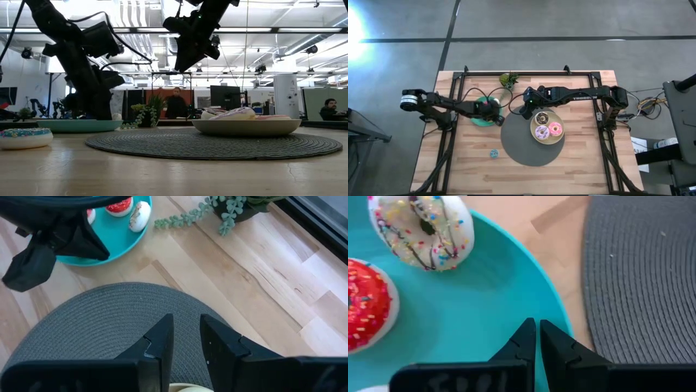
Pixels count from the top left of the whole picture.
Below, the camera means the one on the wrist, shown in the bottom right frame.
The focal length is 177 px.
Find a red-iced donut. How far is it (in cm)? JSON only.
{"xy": [367, 305], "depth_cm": 8.1}
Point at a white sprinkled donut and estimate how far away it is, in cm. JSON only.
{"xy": [424, 229], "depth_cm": 8.8}
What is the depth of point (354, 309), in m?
0.08
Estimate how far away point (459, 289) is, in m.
0.11
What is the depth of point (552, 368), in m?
0.08
